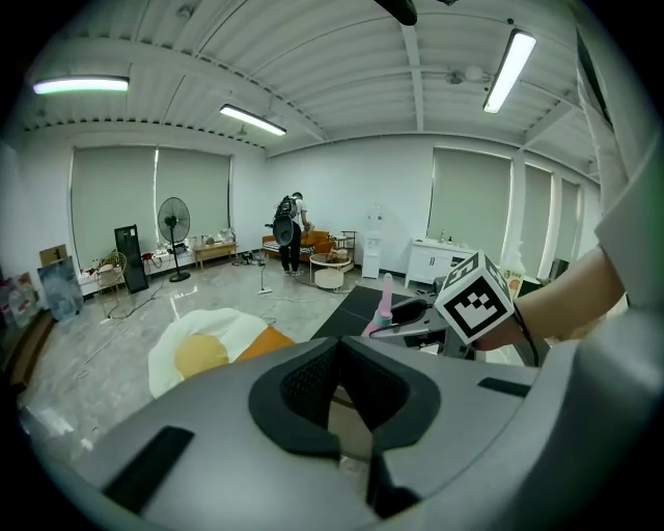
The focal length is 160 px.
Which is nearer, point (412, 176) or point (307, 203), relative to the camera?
point (412, 176)

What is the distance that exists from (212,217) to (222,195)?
0.581 meters

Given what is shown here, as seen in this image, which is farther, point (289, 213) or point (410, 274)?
point (410, 274)

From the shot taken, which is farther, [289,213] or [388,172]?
[388,172]

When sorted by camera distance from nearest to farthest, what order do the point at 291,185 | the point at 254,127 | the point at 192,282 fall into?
the point at 192,282
the point at 254,127
the point at 291,185

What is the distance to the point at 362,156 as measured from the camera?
107.38 inches

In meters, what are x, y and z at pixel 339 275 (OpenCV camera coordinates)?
(0.095, 0.190, 2.428)

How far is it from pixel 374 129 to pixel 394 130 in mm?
385

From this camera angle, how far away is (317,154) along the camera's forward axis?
308.7 centimetres

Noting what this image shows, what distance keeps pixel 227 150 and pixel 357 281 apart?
405.5 centimetres

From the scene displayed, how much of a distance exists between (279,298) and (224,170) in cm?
338.6

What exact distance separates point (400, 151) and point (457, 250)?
2023mm

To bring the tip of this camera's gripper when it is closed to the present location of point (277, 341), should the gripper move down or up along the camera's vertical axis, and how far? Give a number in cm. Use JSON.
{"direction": "down", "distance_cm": 44.0}

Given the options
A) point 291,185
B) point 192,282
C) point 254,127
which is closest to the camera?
point 192,282

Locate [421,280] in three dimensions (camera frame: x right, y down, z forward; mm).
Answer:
(1436, 283, 2350)

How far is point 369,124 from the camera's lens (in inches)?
90.85

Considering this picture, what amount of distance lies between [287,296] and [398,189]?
2.658 meters

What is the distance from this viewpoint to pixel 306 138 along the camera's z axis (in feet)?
9.629

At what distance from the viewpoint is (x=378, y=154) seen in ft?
8.522

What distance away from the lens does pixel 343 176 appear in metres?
3.002

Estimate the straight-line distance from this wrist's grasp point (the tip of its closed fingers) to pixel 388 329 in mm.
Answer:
131

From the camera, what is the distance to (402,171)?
99.39 inches

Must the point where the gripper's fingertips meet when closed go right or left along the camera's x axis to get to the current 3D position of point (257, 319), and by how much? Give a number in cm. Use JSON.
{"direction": "left", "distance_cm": 62.1}

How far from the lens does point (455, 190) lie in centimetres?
222.9

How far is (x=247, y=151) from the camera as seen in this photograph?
3.131m

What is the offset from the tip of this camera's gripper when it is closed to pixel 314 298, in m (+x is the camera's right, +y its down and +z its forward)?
(-0.259, 0.414, 1.938)

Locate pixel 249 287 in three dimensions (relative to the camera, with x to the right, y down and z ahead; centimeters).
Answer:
(-124.3, 36.4, 213.5)
